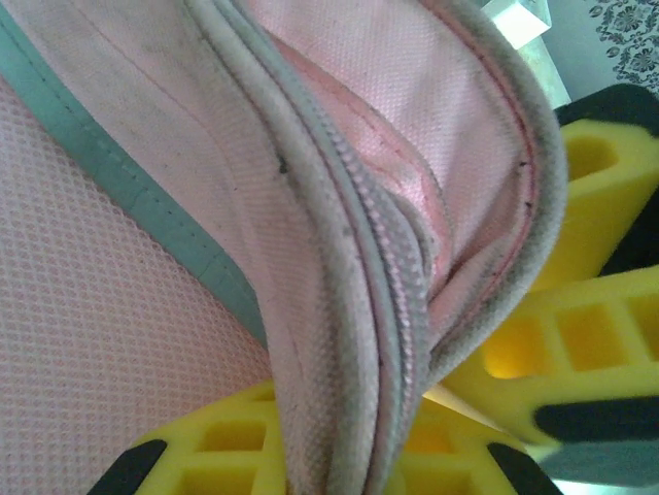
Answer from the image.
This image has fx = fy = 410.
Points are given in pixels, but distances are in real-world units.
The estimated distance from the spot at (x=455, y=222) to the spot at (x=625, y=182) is thirty-six millimetres.
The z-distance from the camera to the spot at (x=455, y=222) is seventy-seven millimetres.
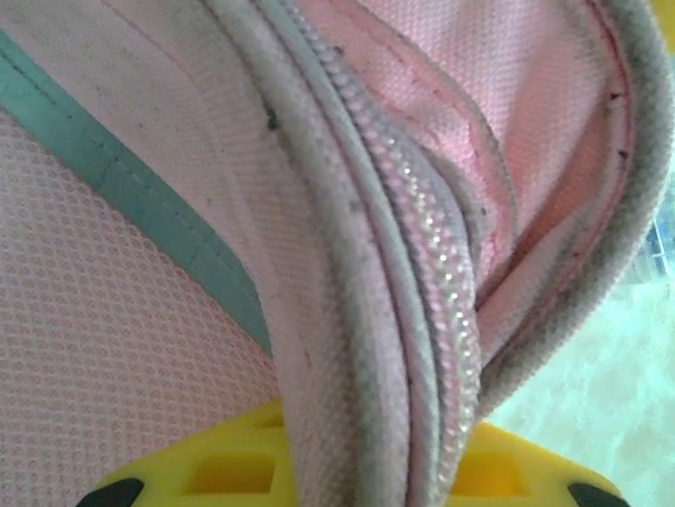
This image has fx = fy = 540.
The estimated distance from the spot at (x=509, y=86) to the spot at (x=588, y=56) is eleven millimetres.
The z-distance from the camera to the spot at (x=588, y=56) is sixty-seven millimetres.
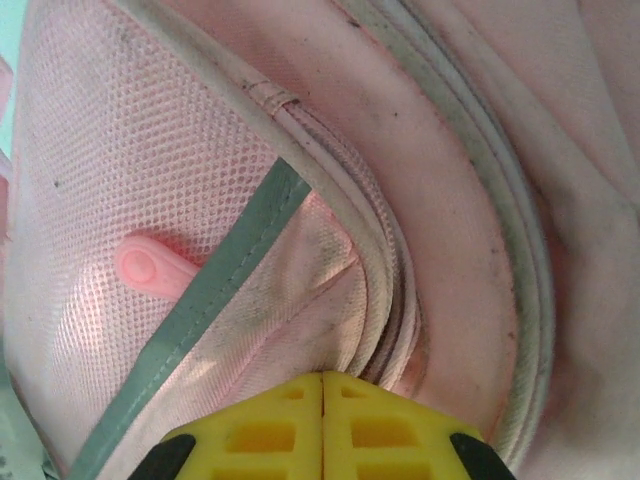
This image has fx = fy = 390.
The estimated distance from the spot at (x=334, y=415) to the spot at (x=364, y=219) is forty millimetres.
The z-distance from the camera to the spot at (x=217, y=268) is ninety-one millimetres.
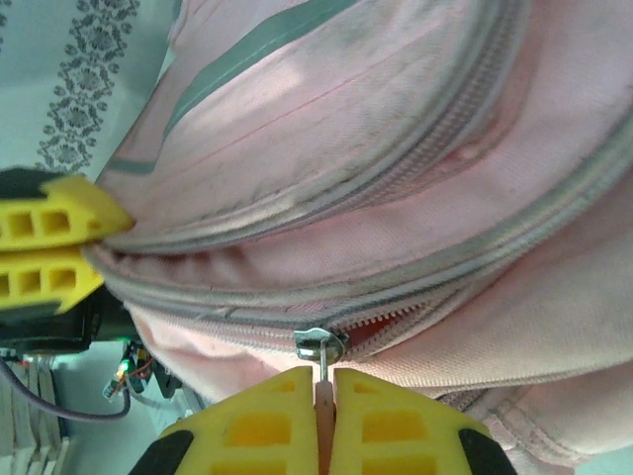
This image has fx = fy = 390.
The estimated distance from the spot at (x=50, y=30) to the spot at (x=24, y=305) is five hundred twelve millimetres.
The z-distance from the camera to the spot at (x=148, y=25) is five hundred sixty-six millimetres.
